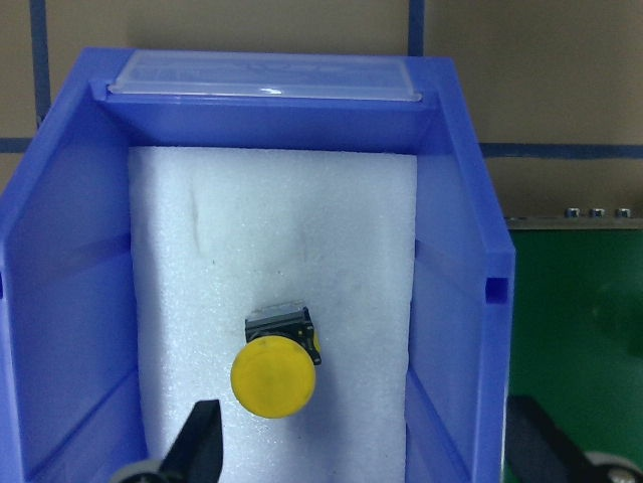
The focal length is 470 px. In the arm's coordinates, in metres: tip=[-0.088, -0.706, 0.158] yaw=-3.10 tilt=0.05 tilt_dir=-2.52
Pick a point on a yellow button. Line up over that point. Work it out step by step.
Yellow button: at (273, 369)
Spot straight below the gripper: (338, 318)
Offset right in the image ≈ -0.034 m
Offset up in the image ≈ -0.003 m
Image right, in the arm's axes = (cos(yaw), sin(yaw)) = (cos(-3.10), sin(-3.10)) = (-0.999, -0.042)
Image up, in the arm's axes = (-sin(yaw), cos(yaw)) = (0.042, -0.999)
Move = offset right × image right + offset up × image up = -0.034 × (-0.999, -0.042) + (-0.003) × (0.042, -0.999) = (0.034, 0.004) m
Goal = tip + move = (-0.088, -0.706) + (0.034, 0.004) = (-0.054, -0.702) m
Length of the move = √(0.034² + 0.004²) = 0.034 m
Lined up before moving (within 0.02 m)? 0.034 ≥ 0.02, so no
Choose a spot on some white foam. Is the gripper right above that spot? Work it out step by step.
White foam: at (242, 230)
Spot straight below the gripper: (338, 318)
Offset right in the image ≈ -0.057 m
Offset up in the image ≈ 0.055 m
Image right, in the arm's axes = (cos(yaw), sin(yaw)) = (cos(-3.10), sin(-3.10)) = (-0.999, -0.042)
Image up, in the arm's axes = (-sin(yaw), cos(yaw)) = (0.042, -0.999)
Move = offset right × image right + offset up × image up = -0.057 × (-0.999, -0.042) + 0.055 × (0.042, -0.999) = (0.059, -0.053) m
Goal = tip + move = (-0.088, -0.706) + (0.059, -0.053) = (-0.029, -0.759) m
Length of the move = √(0.059² + (-0.053)²) = 0.079 m
Lined up (within 0.02 m)? 0.079 ≥ 0.02, so no
